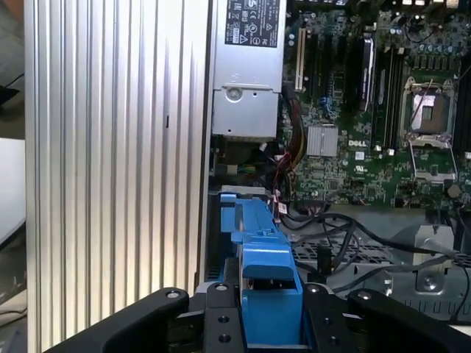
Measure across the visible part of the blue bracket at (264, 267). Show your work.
Actual size ≈ 2.1 cm
Opposite edges: (241, 273), (294, 261)
Apparent size = sqrt((294 - 241)^2 + (273 - 261)^2) = 54 px
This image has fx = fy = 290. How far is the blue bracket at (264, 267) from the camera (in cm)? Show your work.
Depth = focal length * actual size / apparent size = 290 * 2.1 / 54 = 11.3 cm
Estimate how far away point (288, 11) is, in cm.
41.5
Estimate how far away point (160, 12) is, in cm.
44.0
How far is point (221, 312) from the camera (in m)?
0.098
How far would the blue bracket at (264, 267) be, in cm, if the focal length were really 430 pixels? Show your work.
Depth = focal length * actual size / apparent size = 430 * 2.1 / 54 = 16.7 cm
